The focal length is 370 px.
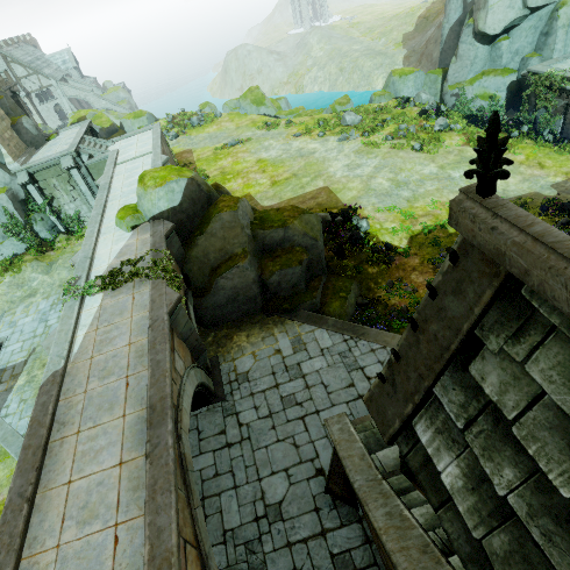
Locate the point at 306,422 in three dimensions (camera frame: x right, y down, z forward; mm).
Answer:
(719, 4913, 13940)

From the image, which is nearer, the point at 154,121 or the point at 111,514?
the point at 111,514

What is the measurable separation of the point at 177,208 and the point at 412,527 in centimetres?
1509

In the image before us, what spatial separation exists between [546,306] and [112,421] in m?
9.93

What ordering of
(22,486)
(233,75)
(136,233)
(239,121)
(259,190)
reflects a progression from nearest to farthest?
1. (22,486)
2. (136,233)
3. (259,190)
4. (239,121)
5. (233,75)

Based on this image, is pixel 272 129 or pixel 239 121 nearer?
pixel 272 129

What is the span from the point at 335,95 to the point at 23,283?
56681 millimetres

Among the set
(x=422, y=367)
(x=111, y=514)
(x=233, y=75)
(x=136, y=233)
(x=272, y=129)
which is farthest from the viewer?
(x=233, y=75)

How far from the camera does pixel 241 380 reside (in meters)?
15.8

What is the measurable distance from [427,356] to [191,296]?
45.3 ft

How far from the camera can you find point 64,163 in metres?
25.6

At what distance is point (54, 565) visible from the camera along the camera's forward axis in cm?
763

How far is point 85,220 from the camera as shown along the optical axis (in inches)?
1148

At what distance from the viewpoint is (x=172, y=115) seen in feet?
141

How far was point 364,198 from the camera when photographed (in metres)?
23.5

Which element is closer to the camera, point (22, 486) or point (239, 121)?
point (22, 486)

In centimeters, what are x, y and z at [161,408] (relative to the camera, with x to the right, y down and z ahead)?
(-321, 314, 953)

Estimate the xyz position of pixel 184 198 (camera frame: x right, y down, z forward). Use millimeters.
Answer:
(-4812, -4179, 17115)

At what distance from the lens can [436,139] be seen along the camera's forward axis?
26.9m

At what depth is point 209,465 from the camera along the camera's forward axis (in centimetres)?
1347

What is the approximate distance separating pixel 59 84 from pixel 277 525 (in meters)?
72.3

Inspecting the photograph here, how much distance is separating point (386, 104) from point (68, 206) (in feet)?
93.9

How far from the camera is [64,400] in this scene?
10666 mm
